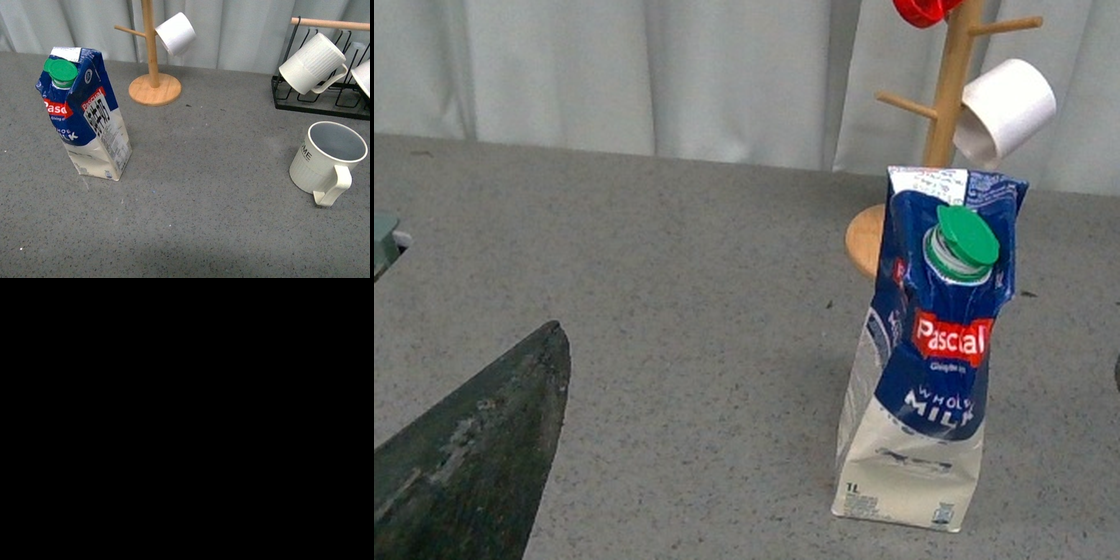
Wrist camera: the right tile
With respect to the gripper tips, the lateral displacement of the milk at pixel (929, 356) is 2.2 inches to the right.
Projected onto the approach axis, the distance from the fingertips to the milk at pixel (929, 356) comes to 5.4 inches.
